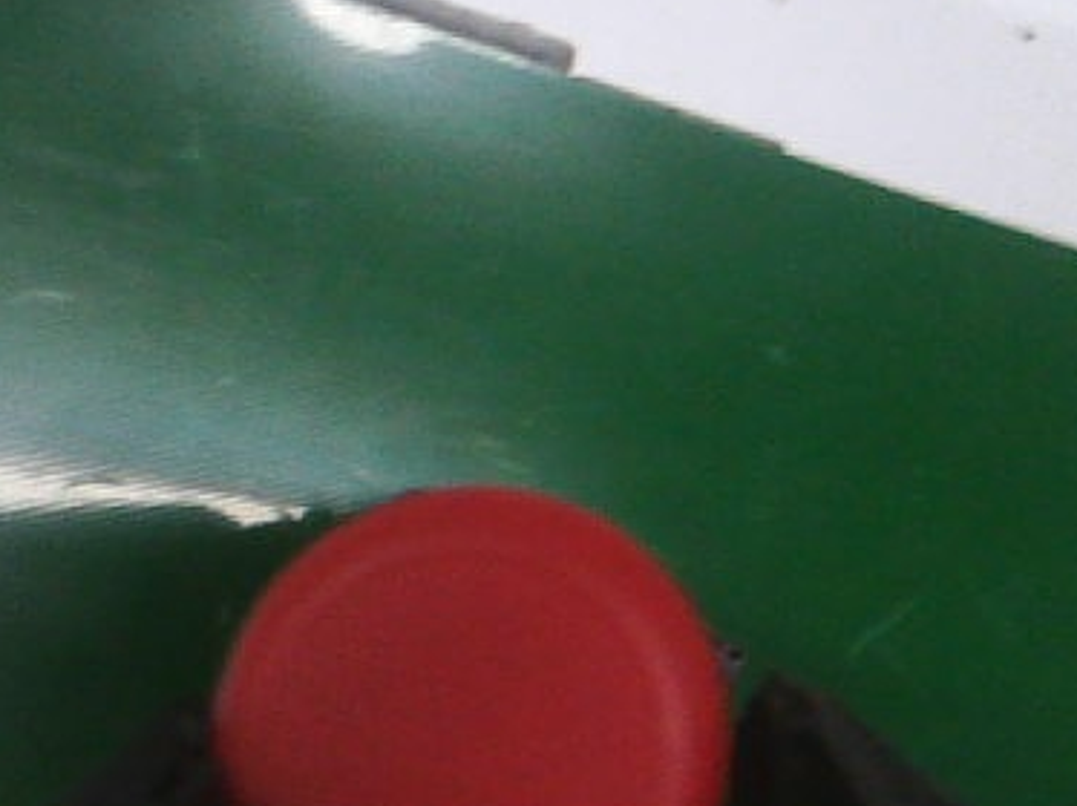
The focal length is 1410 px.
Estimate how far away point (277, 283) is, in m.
0.179
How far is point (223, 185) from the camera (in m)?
0.178
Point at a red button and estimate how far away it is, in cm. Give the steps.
Pixel: (476, 698)
Opposite edges: (233, 800), (726, 698)
Size in the image = sqrt((726 - 233)**2 + (800 - 698)**2) = 503 px
True size ~ 4.0 cm
Depth = focal length * true size / size in the image = 1410 * 4.0 / 503 = 11.2 cm
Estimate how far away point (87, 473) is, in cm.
17.2
